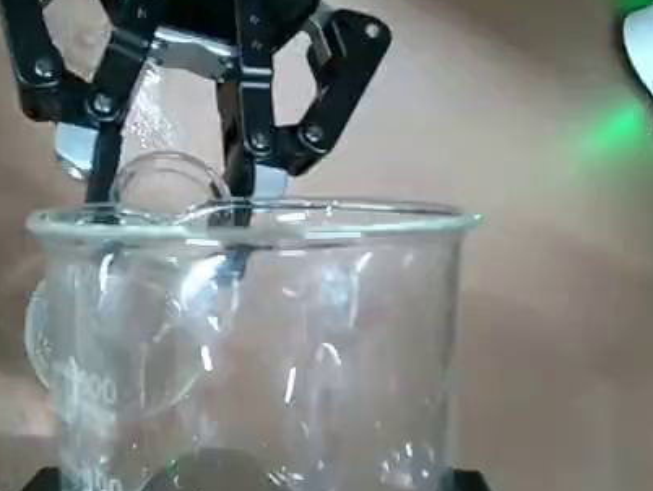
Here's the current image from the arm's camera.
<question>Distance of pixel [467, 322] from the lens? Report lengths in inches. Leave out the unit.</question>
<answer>19.6</answer>
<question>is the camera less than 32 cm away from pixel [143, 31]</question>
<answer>Yes</answer>
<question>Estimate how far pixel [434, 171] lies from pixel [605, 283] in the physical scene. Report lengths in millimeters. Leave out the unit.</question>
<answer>209</answer>
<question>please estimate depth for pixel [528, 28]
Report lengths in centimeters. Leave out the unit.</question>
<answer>70.1</answer>
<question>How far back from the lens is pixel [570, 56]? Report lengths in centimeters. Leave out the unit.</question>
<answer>72.4</answer>
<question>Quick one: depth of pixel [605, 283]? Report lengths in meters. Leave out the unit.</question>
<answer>0.606</answer>
